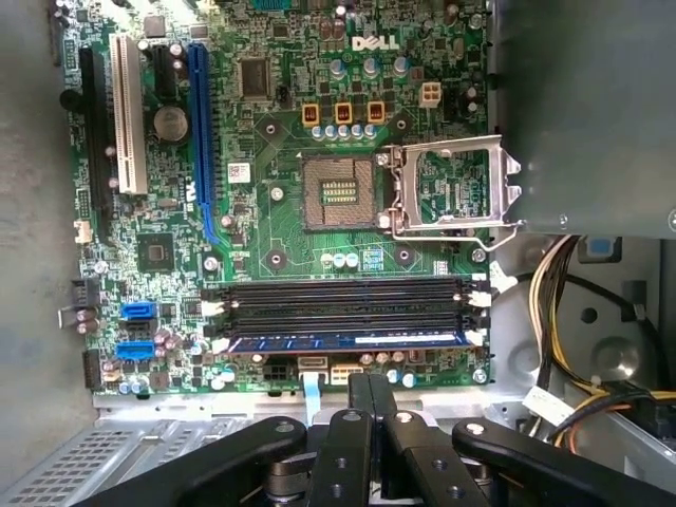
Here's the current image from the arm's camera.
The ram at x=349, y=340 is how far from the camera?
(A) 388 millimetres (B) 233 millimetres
(B) 233 millimetres
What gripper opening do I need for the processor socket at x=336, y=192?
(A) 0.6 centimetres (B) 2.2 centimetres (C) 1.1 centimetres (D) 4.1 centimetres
(D) 4.1 centimetres
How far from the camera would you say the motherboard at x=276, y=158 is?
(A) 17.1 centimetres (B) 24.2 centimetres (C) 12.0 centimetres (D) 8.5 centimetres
(B) 24.2 centimetres
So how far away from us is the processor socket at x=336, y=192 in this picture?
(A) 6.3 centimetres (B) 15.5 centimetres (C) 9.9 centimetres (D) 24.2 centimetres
(D) 24.2 centimetres
